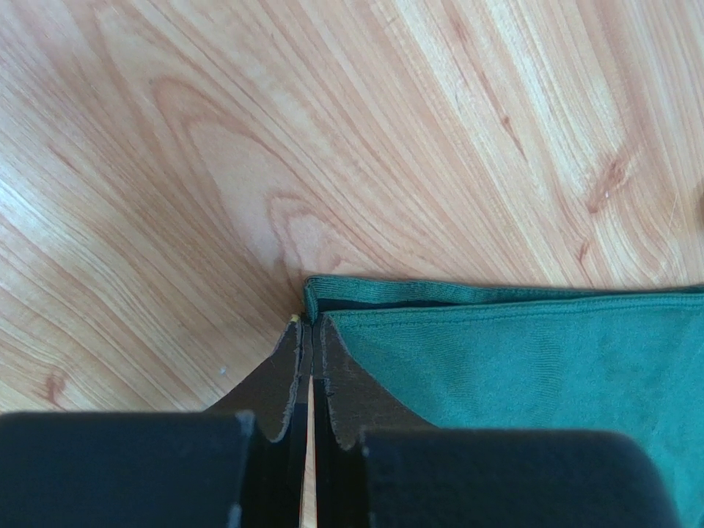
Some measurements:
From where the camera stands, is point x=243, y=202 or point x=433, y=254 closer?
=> Point x=243, y=202.
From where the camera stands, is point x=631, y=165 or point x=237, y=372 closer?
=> Point x=237, y=372.
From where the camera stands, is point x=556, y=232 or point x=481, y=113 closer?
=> Point x=481, y=113.
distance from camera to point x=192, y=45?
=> About 119mm.
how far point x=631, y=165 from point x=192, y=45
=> About 191mm.
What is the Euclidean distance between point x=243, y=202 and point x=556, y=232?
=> About 135mm.
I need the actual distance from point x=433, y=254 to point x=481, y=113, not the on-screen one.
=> About 52mm.
